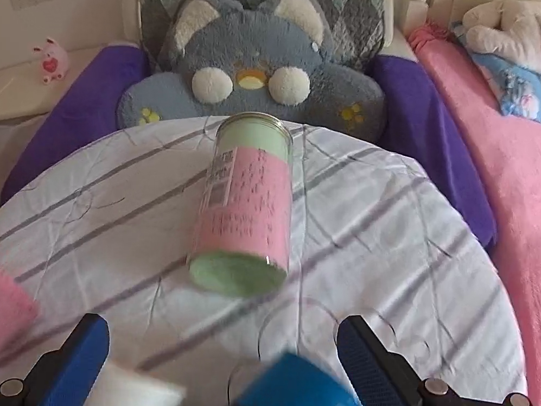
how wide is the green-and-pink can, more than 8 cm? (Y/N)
N
